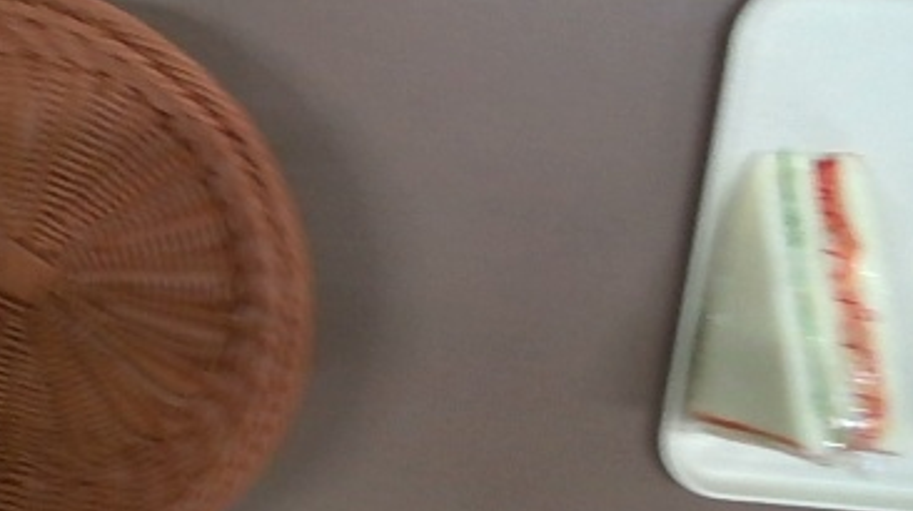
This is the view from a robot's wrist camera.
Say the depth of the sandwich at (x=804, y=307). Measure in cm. roughly 41.6 centimetres
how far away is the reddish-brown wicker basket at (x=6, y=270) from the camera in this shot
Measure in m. roughly 0.487 metres
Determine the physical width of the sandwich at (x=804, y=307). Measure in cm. roughly 8.1 centimetres
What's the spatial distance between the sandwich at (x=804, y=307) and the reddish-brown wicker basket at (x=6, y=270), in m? roughly 0.375 metres
